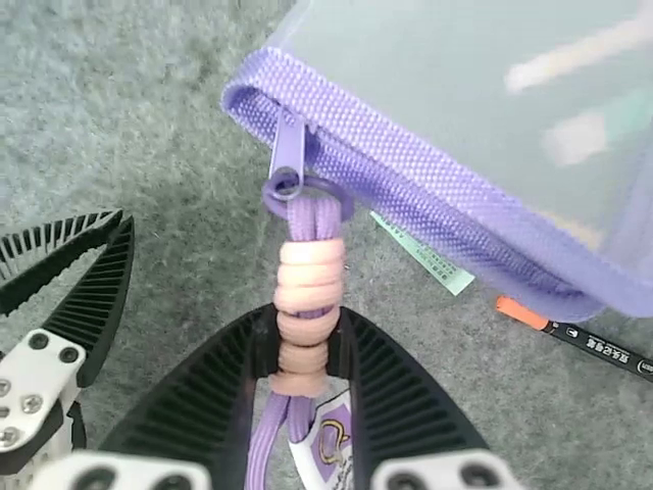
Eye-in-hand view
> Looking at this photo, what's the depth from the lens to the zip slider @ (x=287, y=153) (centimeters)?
12.2 cm
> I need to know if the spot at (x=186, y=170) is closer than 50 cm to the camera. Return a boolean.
true
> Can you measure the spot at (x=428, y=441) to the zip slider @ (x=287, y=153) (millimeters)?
77 mm
